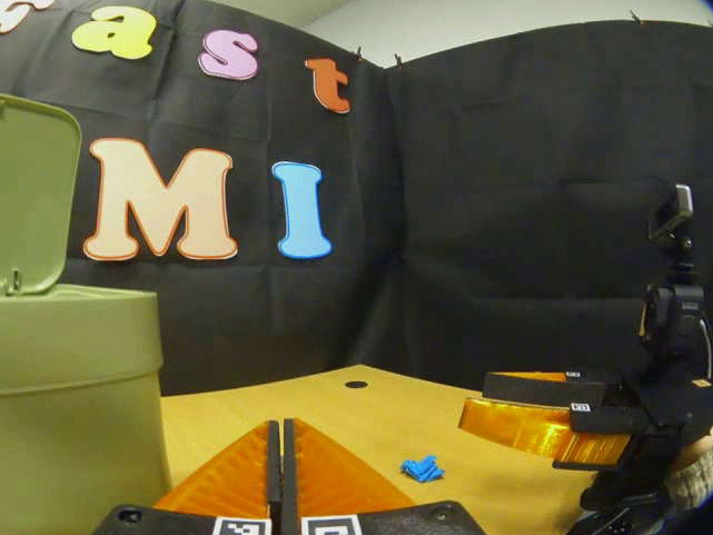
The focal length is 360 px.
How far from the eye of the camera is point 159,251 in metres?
0.640

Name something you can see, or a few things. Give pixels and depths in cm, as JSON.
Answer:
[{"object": "blue crumpled paper", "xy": [422, 467], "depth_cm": 38.3}, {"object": "wooden table", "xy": [352, 406], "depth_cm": 66.0}]

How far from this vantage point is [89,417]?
11.1cm

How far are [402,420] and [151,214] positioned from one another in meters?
0.666

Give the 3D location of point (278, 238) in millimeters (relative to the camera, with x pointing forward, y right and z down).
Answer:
(855, -190, -81)

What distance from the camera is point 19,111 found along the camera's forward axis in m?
0.173

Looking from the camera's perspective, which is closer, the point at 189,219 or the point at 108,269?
the point at 108,269

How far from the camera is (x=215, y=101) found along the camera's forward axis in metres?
0.759

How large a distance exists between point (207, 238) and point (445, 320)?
73.8 centimetres

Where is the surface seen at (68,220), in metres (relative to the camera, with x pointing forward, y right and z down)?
(0.239, -0.253, -0.048)

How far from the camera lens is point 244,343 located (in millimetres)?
774

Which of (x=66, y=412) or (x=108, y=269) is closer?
(x=66, y=412)

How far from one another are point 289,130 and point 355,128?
28.2 cm

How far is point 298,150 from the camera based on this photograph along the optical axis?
930 millimetres

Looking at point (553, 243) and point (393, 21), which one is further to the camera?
point (393, 21)

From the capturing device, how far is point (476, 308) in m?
1.018

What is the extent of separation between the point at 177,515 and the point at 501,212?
1102 millimetres

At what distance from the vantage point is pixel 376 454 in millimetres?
445
